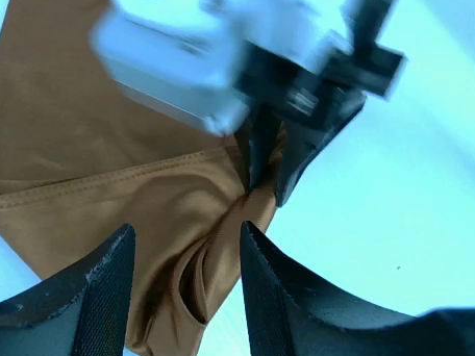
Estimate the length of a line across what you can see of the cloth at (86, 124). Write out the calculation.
True span ≈ 22.6 cm
Edges: (7, 11), (216, 309)
Span in the image = √((216 − 7)² + (309 − 11)²) = 364 px
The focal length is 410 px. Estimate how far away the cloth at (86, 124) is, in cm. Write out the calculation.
Depth = focal length × true span / span in the image = 410 × 22.6 / 364 = 25.5 cm
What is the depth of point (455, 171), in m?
0.325
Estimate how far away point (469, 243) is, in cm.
30.7
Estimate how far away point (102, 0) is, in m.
0.283
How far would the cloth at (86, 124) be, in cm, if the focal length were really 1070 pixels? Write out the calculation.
Depth = focal length × true span / span in the image = 1070 × 22.6 / 364 = 66.4 cm
